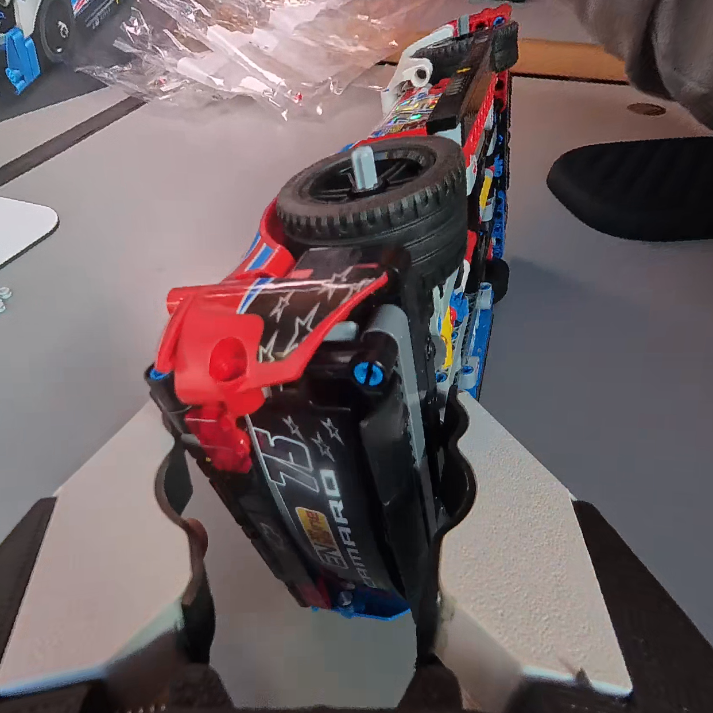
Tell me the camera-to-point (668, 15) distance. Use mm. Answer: It's 346 millimetres away.
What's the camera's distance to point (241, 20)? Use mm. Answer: Maybe 591 millimetres.
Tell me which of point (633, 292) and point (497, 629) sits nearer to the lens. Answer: Pretty sure it's point (497, 629).
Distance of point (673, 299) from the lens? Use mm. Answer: 306 millimetres or so.
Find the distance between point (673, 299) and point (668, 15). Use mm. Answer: Approximately 181 millimetres.
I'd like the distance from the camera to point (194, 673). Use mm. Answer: Around 53 millimetres.
